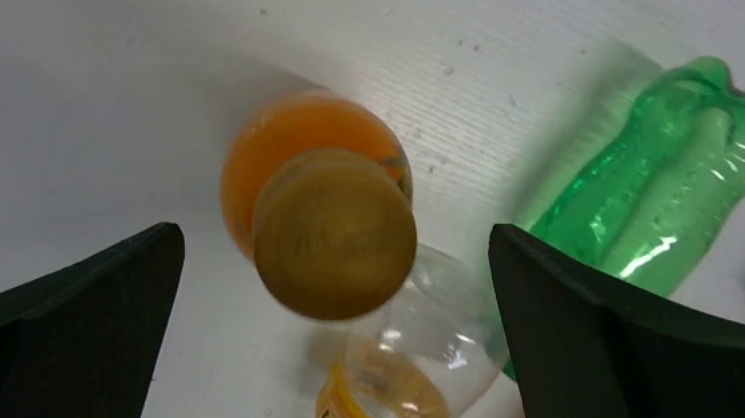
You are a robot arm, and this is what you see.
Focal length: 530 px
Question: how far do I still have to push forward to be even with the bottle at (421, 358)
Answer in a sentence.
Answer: Measured along the approach axis, the fingertips are short of the bottle at (421, 358) by 1.5 cm.

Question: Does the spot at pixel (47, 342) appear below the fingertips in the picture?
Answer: Yep.

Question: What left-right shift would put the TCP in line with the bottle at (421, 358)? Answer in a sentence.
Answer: With respect to the gripper tips, the lateral displacement of the bottle at (421, 358) is 4.0 cm to the right.

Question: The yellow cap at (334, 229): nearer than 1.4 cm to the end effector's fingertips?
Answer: Nope

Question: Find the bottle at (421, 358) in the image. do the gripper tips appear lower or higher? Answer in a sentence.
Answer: In the image, the gripper tips appear higher than the bottle at (421, 358).

